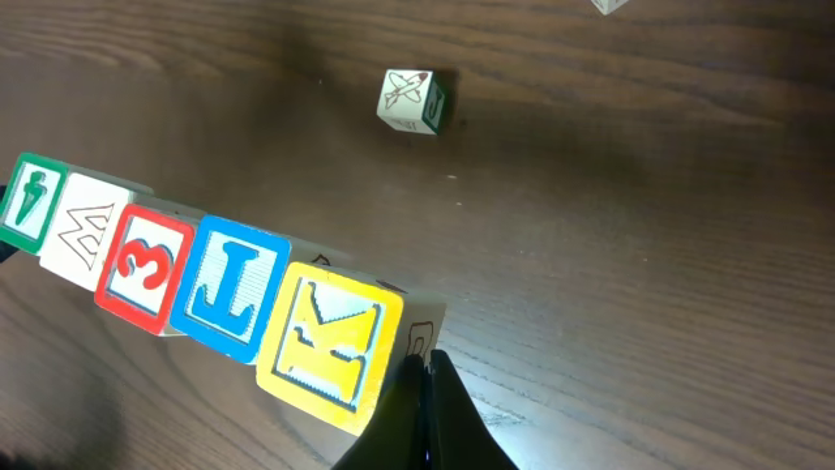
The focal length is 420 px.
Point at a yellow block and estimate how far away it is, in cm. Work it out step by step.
Location: (334, 320)
Opposite edges: (306, 410), (350, 279)
Apparent size = sqrt((350 - 306)^2 + (410 - 279)^2) = 138 px
True size: about 2.8 cm
Distance from the camera = focal length * true size / apparent size = 420 * 2.8 / 138 = 8.5 cm
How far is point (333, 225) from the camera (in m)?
0.285
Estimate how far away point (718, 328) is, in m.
0.203
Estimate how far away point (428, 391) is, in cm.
8.2
